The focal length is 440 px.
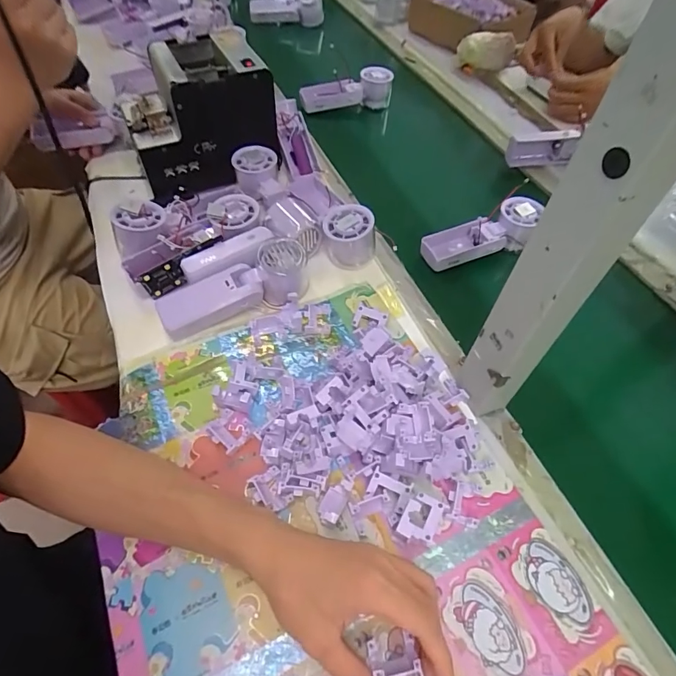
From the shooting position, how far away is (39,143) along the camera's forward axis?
633 mm

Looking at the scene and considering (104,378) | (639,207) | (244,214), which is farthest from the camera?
(104,378)

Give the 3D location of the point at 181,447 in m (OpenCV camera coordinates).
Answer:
(-0.142, 0.100, 0.398)

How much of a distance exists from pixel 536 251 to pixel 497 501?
218 millimetres

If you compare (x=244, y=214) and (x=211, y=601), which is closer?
(x=211, y=601)

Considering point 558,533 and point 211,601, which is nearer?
point 211,601

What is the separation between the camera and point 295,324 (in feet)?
1.535

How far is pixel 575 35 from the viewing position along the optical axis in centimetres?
74.0

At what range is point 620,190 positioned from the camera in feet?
0.745

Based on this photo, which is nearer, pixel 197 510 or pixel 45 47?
pixel 197 510

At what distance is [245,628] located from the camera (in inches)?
12.61

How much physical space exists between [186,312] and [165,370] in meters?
0.069

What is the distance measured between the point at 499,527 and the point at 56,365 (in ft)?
2.358

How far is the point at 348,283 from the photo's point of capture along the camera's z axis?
52.1cm

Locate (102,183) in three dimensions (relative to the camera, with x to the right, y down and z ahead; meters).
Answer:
(-0.341, -0.224, 0.630)

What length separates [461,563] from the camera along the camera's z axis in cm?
35.1

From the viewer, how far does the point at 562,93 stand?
76.1 centimetres

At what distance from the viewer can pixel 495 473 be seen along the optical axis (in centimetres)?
39.0

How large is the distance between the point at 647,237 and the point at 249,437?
60.7 centimetres

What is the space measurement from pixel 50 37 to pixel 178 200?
21.6 cm

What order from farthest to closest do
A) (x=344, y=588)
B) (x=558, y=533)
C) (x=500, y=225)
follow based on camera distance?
(x=500, y=225) → (x=558, y=533) → (x=344, y=588)

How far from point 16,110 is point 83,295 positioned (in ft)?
1.012

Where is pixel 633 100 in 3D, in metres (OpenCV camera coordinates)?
(0.144, -0.116, 0.212)
